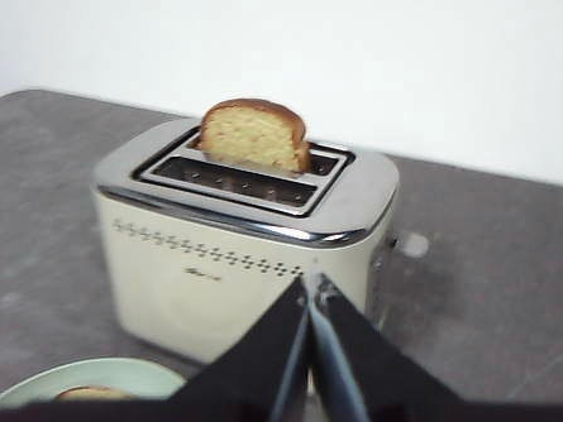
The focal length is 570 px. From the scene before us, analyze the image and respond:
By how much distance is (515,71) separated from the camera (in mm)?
732

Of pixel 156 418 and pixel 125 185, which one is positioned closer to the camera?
pixel 156 418

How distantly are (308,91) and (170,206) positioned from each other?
489 millimetres

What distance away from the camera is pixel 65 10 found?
974 millimetres

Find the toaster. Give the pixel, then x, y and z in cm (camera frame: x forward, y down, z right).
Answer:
[241,259], at (42.9, 3.6, -3.0)

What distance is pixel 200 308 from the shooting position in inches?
18.80

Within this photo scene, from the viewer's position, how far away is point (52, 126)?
3.207 feet

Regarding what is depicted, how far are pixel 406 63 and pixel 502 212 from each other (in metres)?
0.24

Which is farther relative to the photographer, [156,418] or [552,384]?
[552,384]

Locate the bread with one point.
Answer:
[91, 392]

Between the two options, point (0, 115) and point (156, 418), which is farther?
point (0, 115)

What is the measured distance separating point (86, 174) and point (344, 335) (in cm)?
79.5

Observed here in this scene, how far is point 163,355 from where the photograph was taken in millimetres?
548

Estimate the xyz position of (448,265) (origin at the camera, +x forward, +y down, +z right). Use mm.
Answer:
(648, 63, 191)

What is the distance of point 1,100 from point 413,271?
2.739 feet

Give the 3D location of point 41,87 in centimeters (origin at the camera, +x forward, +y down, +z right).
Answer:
(108.8, -23.2, -44.9)

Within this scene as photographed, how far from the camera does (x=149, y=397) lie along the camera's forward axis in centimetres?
48.9

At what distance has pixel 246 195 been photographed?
1.454 ft

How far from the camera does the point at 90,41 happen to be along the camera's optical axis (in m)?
0.99
